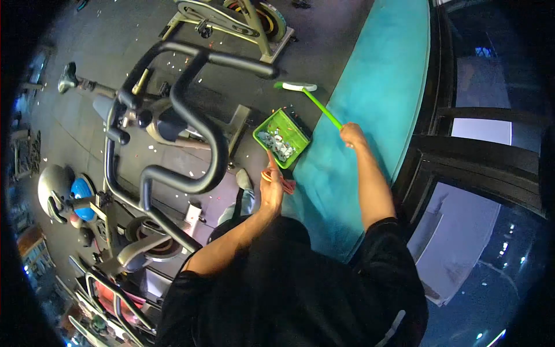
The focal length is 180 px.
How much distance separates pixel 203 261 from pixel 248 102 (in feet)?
3.673

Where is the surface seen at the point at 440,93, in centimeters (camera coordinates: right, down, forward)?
(54.6, -27.2, 37.2)

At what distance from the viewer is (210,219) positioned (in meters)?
1.288

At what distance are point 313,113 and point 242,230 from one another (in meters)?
1.159

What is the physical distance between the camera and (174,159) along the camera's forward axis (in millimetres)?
1231

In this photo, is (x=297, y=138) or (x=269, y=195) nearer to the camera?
(x=269, y=195)

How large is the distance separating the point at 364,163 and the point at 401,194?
0.163 metres

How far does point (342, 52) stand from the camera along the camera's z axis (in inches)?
45.63

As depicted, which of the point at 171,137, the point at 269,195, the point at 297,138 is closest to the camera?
the point at 269,195

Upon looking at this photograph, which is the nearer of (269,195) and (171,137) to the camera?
(269,195)

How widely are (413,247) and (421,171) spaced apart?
1232 mm

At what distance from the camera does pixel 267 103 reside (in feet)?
3.961

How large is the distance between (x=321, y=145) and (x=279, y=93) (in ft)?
1.663

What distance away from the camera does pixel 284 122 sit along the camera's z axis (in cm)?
118.3

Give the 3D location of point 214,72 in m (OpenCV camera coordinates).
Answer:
(-0.514, -0.778, 1.152)

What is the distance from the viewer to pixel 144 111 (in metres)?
0.367

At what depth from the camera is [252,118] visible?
1191mm

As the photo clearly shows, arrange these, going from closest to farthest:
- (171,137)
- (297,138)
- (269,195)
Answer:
(269,195), (171,137), (297,138)

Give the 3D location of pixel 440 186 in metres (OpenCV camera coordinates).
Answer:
(1.376, 0.116, 1.059)

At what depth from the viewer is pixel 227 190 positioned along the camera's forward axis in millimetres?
1330

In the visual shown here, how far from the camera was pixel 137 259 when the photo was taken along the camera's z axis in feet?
2.155

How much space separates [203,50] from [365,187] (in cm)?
51.7
